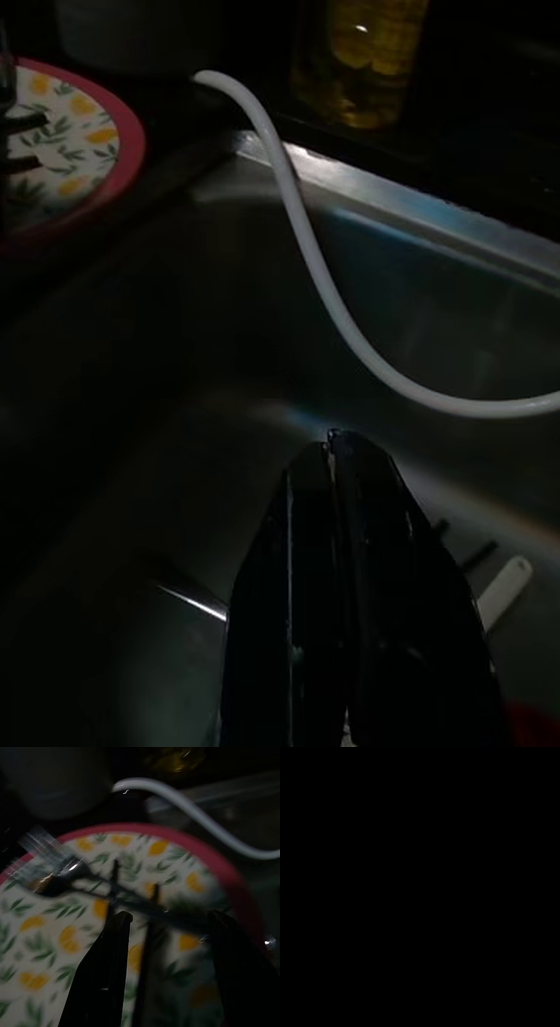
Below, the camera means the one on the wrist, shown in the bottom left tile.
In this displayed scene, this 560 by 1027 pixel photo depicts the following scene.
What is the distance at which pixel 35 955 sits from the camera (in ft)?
0.521

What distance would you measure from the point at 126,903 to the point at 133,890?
1.5 centimetres

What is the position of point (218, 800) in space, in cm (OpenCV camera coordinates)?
(9.4, -10.4, 28.2)

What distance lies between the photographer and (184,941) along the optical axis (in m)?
0.138

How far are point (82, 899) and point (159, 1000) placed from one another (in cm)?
9.2

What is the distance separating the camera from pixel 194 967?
130 millimetres

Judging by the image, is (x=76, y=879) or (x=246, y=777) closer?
(x=76, y=879)

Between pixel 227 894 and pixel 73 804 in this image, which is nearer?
pixel 227 894

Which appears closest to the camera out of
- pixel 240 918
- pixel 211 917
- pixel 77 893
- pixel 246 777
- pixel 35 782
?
pixel 211 917

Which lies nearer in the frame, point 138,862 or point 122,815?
point 138,862

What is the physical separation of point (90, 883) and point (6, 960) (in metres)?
0.077

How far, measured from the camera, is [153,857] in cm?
19.1

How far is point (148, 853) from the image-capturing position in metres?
0.193

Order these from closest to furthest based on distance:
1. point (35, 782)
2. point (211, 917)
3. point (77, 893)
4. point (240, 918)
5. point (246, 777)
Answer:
1. point (211, 917)
2. point (240, 918)
3. point (77, 893)
4. point (35, 782)
5. point (246, 777)

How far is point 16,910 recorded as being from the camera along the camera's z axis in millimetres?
180

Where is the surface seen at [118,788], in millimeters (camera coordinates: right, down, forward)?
(-24, -110, 266)

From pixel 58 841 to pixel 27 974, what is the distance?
0.387ft

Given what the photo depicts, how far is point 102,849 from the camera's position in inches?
8.02

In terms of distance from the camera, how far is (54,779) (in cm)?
21.7

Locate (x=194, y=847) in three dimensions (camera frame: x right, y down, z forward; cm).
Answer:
(4.4, -3.2, 18.9)

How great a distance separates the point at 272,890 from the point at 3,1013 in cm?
40.5

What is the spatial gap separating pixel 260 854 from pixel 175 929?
0.231 m

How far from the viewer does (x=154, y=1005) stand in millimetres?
127
